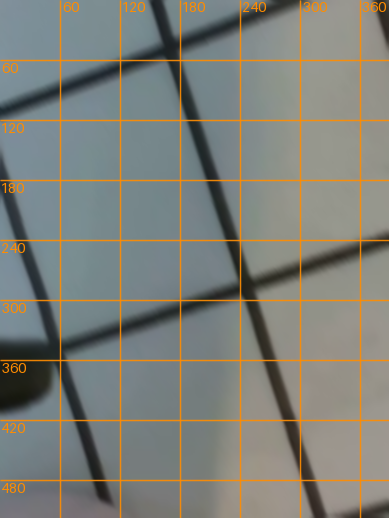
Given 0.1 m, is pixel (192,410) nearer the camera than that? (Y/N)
N
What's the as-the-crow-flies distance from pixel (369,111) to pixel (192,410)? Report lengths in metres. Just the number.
0.07
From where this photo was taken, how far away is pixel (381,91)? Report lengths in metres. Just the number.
0.19
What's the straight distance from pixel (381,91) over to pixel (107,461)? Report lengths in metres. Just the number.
0.09
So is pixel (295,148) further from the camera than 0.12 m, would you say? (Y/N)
Y
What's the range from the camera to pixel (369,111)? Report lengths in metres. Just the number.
0.19
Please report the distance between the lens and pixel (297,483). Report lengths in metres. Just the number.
0.19
